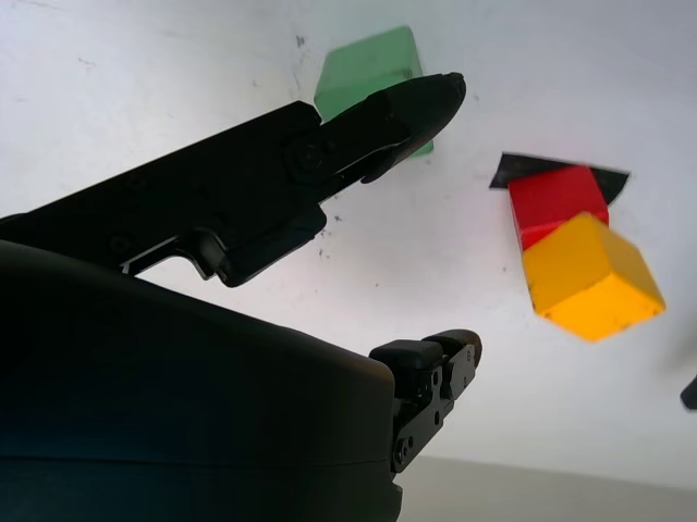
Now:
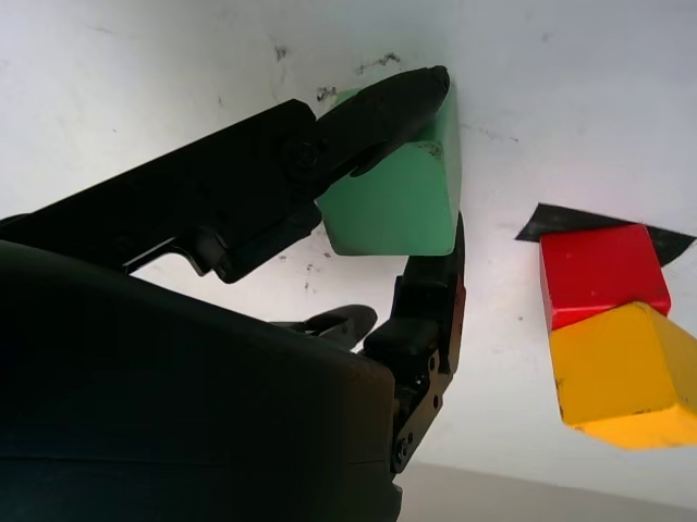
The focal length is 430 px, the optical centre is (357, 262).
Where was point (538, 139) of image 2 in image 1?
[494, 96]
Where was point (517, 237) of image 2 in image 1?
[490, 185]
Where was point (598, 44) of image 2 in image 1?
[524, 17]
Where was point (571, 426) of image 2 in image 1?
[541, 315]
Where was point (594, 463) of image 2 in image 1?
[596, 443]
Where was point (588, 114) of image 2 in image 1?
[527, 73]
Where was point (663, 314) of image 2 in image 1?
[604, 222]
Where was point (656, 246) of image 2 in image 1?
[599, 183]
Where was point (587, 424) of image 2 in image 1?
[553, 308]
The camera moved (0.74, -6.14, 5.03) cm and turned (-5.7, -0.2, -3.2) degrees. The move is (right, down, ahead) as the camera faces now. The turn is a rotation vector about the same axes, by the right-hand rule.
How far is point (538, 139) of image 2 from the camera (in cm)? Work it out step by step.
Same point in image 1: (494, 96)
Lens distortion: small
Corrected for the turn = (494, 96) rotated by (5.7, 0.2, 3.2) degrees = (512, 53)
Parallax in y = 53 - 139 = -86 px
Pixels from centre = 53 - 262 = -209 px
Depth = (focal length * move down - pixels from centre * move ahead) / parallax = (430 * (-6.14) - (-209) * 5.03) / (-86) = (-2640.2 - (-1051.27)) / (-86) = -1588.93 / (-86) = 18.5 cm
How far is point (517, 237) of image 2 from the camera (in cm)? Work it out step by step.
Same point in image 1: (490, 185)
Lens distortion: small
Corrected for the turn = (490, 185) rotated by (5.7, 0.2, 3.2) degrees = (500, 148)
Parallax in y = 148 - 237 = -89 px
Pixels from centre = 148 - 262 = -114 px
Depth = (focal length * move down - pixels from centre * move ahead) / parallax = (430 * (-6.14) - (-114) * 5.03) / (-89) = (-2640.2 - (-573.42)) / (-89) = -2066.78 / (-89) = 23.2 cm
